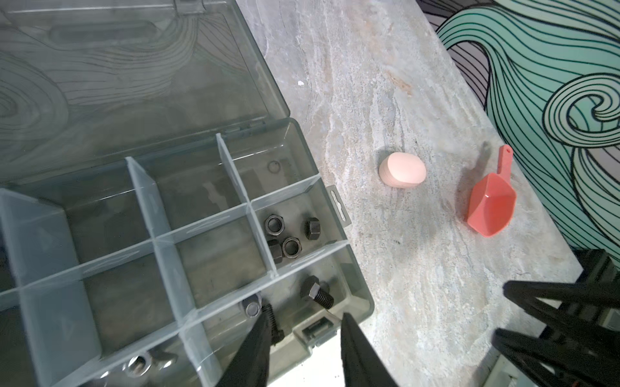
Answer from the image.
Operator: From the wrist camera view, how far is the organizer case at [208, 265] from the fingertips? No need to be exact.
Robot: 153 millimeters.
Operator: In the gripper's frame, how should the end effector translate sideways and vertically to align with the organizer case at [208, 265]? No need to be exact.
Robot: Left 93 millimeters and down 63 millimeters.
